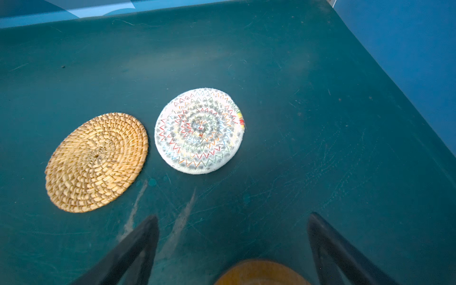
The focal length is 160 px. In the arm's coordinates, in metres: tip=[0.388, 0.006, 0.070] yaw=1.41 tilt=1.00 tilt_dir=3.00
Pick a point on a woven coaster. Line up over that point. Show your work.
Woven coaster: at (97, 160)
Where the gripper would land: (229, 226)
Error right in the image ≈ -0.144 m
Error up in the image ≈ 0.060 m
Image right, in the arm's axes = (cos(yaw), sin(yaw)) = (cos(1.41), sin(1.41)) = (0.160, 0.987)
Image up, in the arm's axes = (-sin(yaw), cos(yaw)) = (-0.987, 0.160)
Move = error right × image right + error up × image up = -0.144 × (0.160, 0.987) + 0.060 × (-0.987, 0.160) = (-0.082, -0.133) m
Goal = tip + move = (0.388, 0.006) + (-0.082, -0.133) = (0.306, -0.127) m
Length of the move = √((-0.082)² + (-0.133)²) = 0.156 m
Lined up before the move (within 0.02 m)? 0.156 ≥ 0.02, so no
